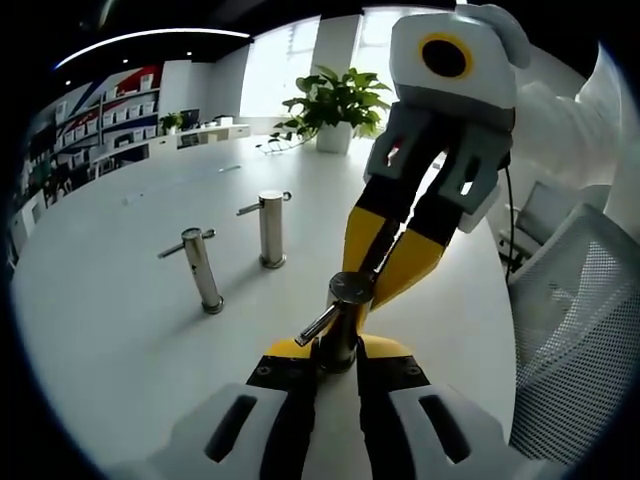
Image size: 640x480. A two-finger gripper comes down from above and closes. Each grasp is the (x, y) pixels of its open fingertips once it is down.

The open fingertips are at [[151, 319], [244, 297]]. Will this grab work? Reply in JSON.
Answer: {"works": false, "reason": "misses"}

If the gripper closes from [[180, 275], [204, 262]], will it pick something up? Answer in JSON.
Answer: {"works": false, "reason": "too_narrow"}

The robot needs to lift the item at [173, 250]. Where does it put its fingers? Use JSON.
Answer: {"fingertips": [[177, 260], [226, 294]]}

